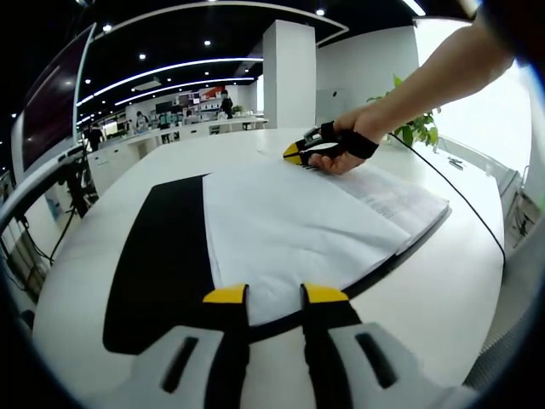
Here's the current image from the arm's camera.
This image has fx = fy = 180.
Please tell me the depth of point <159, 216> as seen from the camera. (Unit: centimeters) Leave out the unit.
21.0
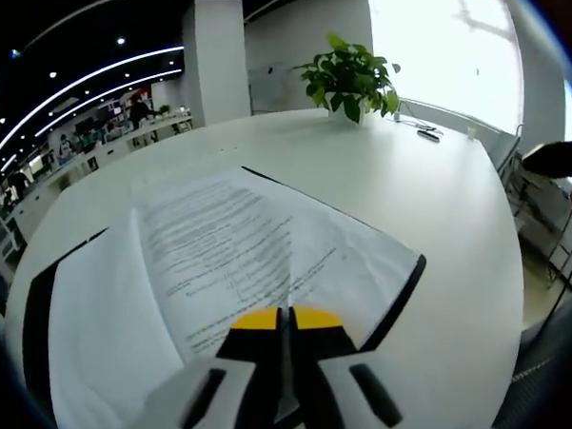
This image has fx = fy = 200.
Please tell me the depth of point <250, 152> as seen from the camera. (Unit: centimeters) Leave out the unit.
42.2
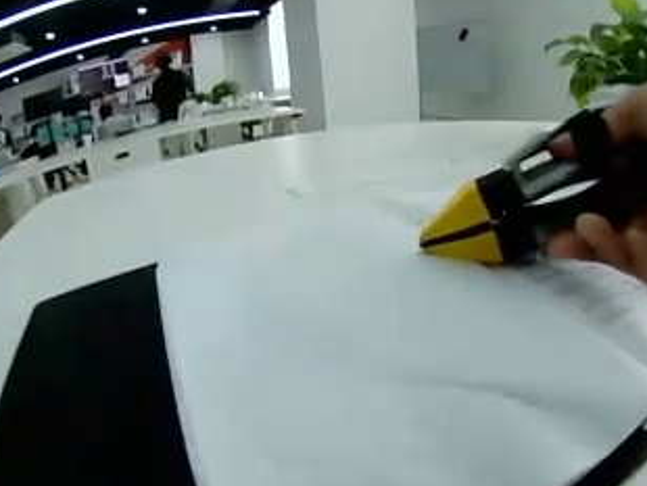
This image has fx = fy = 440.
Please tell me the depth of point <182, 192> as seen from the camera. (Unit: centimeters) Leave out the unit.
59.7
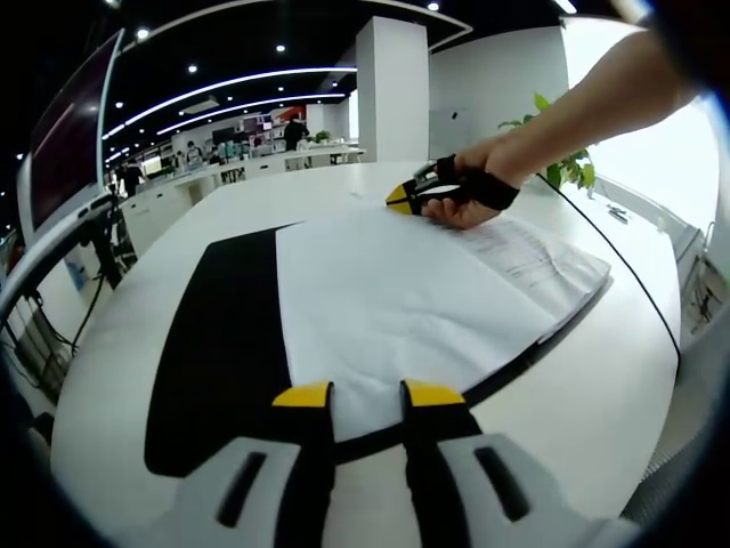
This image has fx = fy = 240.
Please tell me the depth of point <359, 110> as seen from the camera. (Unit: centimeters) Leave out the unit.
265.6
